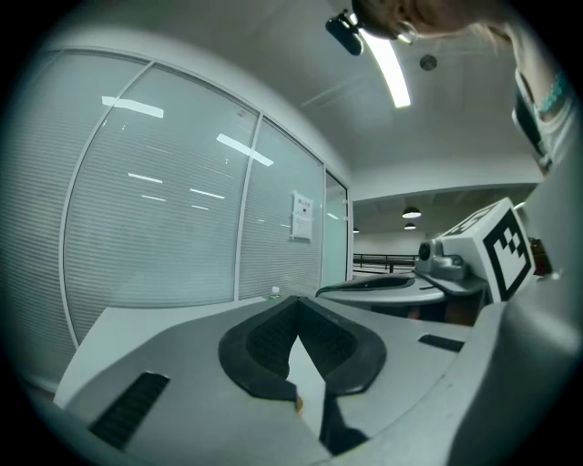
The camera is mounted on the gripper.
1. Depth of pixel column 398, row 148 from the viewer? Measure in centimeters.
199.2 cm.
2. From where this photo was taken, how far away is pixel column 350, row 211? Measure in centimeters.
256.7 cm.
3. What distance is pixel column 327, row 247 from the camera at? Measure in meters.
1.879 m.
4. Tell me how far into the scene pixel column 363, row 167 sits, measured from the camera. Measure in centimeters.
251.2 cm.
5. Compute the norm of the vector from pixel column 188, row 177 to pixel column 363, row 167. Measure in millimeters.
2953 mm.
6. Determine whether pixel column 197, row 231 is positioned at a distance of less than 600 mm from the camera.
No.
